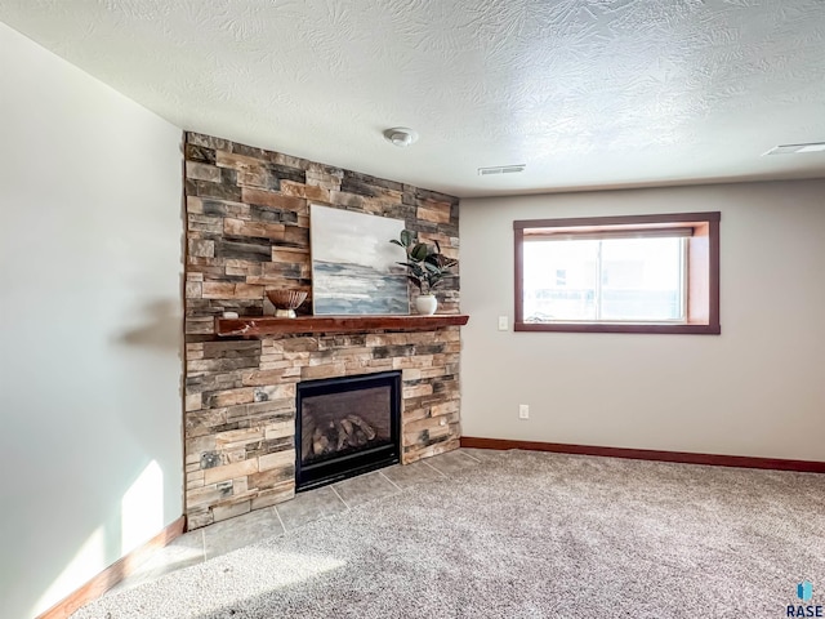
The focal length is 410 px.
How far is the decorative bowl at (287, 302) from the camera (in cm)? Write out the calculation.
Opposite edges: (266, 294), (308, 294)
Physical size ≈ 25.6 cm
Size in the image = 308 − 266 = 42 px
Distance from the camera = focal length × physical size ÷ size in the image = 410 × 25.6 ÷ 42 = 249.9 cm
